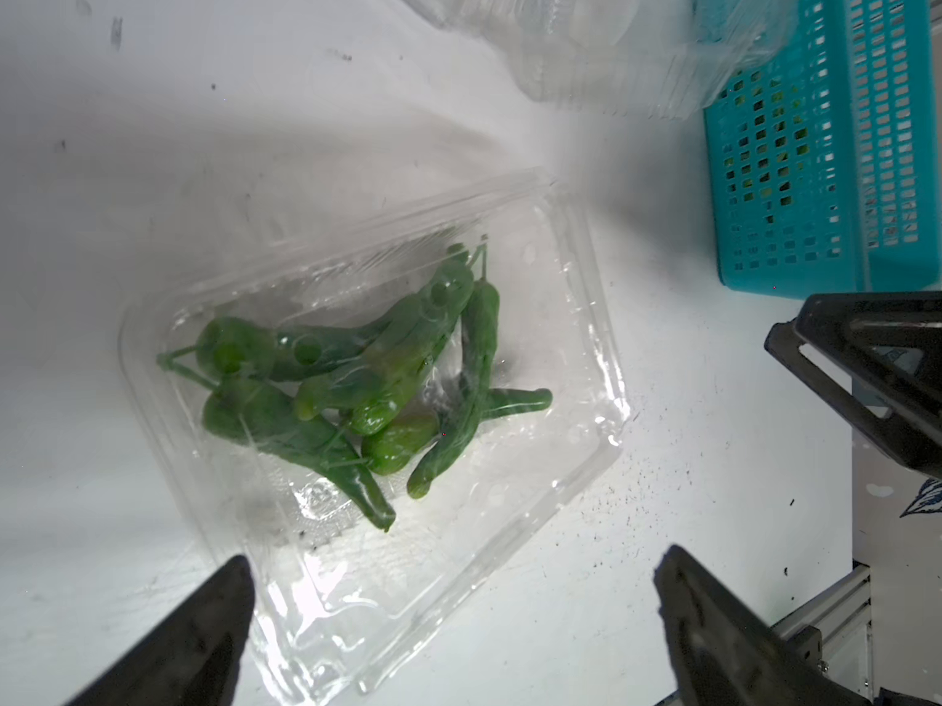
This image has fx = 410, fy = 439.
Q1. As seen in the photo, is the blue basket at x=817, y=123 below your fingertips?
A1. No.

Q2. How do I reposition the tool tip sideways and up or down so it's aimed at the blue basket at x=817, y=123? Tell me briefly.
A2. That's 0.249 m right and 0.083 m up.

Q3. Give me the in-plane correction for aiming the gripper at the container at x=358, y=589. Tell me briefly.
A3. I'd say 0.042 m left and 0.098 m down.

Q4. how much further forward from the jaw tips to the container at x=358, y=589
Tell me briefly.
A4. 0.061 m ahead.

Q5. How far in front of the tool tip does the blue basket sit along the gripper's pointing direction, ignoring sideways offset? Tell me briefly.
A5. Approximately 0.247 m.

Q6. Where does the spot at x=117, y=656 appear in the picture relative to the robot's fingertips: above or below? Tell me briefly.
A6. In the picture, the spot at x=117, y=656 is below the robot's fingertips.

